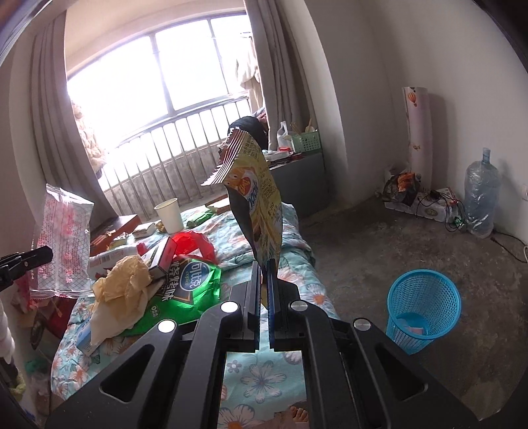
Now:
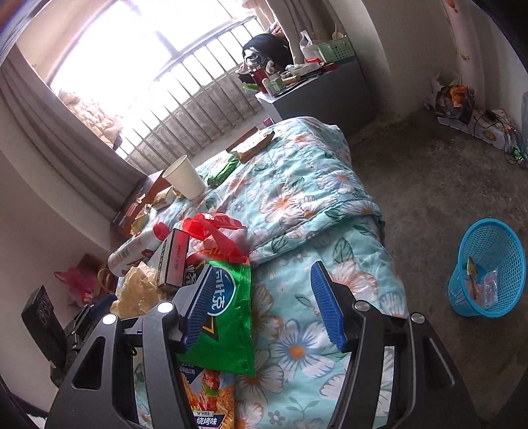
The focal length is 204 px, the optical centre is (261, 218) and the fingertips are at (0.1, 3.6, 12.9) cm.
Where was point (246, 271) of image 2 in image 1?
[218, 268]
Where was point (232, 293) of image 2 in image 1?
[207, 276]
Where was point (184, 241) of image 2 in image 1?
[174, 247]
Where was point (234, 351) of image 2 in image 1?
[204, 310]
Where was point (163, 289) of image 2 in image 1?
[152, 272]
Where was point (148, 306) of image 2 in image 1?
[137, 281]
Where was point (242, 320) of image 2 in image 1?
[213, 290]
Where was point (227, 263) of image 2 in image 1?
[205, 261]
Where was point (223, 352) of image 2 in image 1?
[195, 311]
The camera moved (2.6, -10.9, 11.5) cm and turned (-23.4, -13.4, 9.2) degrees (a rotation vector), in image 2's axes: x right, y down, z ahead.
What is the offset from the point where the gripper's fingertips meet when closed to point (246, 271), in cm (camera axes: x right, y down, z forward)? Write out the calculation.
In image 1: (218, 268)
Lens distortion: small
Corrected for the turn = (218, 268) rotated by (23.4, 13.4, -9.2) degrees = (269, 185)
Parallax in y = 185 - 271 = -86 px
Pixels from centre = 185 - 218 = -33 px
Depth = (focal length * move down - pixels from centre * move ahead) / parallax = (204 * (-10.9) - (-33) * 11.5) / (-86) = (-2223.6 - (-379.5)) / (-86) = -1844.1 / (-86) = 21.4 cm
Right of the camera ~ -1.6 cm
Down from the camera ~ 5.8 cm
Offset = (right, down, depth) - fingertips = (-1.6, 5.8, 21.4) - (0.1, 3.6, 12.9) = (-1.7, 2.2, 8.5) cm
Is that point where the fingertips would close? no
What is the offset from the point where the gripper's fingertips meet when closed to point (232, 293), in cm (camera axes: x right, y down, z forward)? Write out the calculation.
In image 1: (207, 276)
Lens distortion: small
Corrected for the turn = (207, 276) rotated by (23.4, 13.4, -9.2) degrees = (260, 194)
Parallax in y = 194 - 293 = -99 px
Pixels from centre = 194 - 218 = -24 px
Depth = (focal length * move down - pixels from centre * move ahead) / parallax = (204 * (-10.9) - (-24) * 11.5) / (-99) = (-2223.6 - (-276)) / (-99) = -1947.6 / (-99) = 19.7 cm
Right of the camera ~ -2.9 cm
Down from the camera ~ 7.7 cm
Offset = (right, down, depth) - fingertips = (-2.9, 7.7, 19.7) - (0.1, 3.6, 12.9) = (-3.0, 4.1, 6.8) cm
Is that point where the fingertips would close? no
